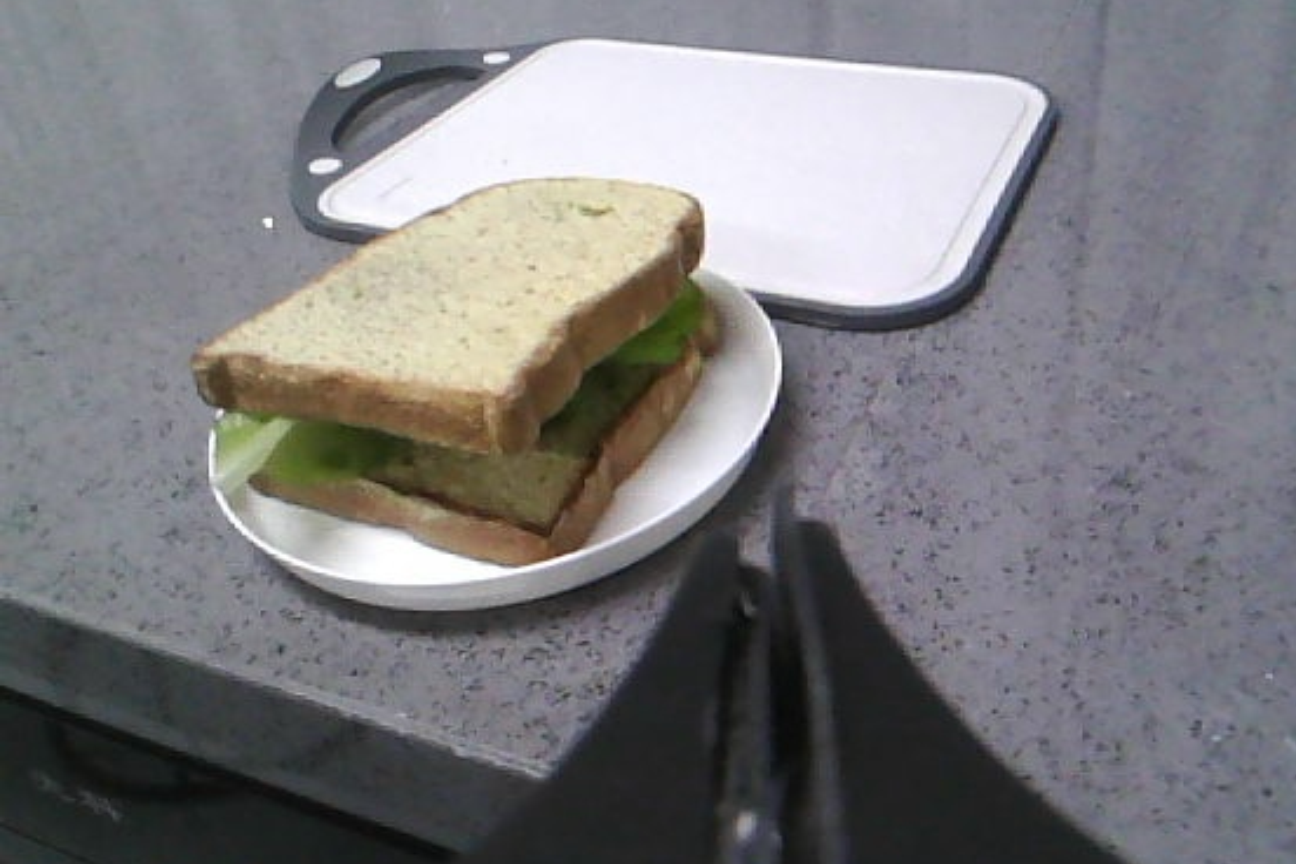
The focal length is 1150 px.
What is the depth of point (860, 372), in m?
0.410
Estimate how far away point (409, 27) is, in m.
0.768
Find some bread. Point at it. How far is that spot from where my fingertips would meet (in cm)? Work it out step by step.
Where the fingertips would meet: pixel (774, 618), depth ≈ 11.7 cm
Bread: pixel (456, 329), depth ≈ 32.3 cm
Forward = object depth - fingertip depth = 32.3 - 11.7 = 20.6 cm
Right of the fingertips ≈ -8.3 cm
Down from the fingertips ≈ -2.4 cm
Straight-line distance = sqrt(forward^2 + right^2 + down^2) = sqrt(20.6^2 + (-8.3)^2 + (-2.4)^2) = 22.3 cm
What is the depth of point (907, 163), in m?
0.535
